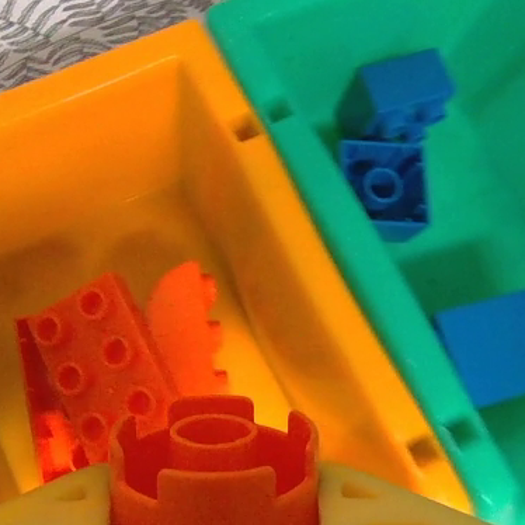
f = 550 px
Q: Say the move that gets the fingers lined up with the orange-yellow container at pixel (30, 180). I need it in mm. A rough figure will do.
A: left by 52, up by 32
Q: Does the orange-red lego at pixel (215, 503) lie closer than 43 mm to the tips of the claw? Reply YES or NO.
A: YES
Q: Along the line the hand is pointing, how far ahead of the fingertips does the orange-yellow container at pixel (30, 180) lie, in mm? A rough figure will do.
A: 87
